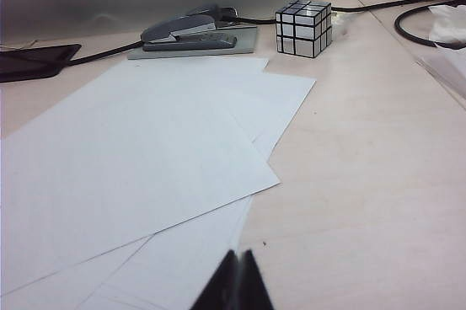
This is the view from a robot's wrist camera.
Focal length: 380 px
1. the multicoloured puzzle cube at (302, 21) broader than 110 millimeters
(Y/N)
N.
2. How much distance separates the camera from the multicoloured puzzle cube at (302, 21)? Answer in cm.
48.4 centimeters.
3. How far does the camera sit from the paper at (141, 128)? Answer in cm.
39.5 centimeters.
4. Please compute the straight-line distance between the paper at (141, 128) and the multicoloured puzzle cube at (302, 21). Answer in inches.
9.2 inches.
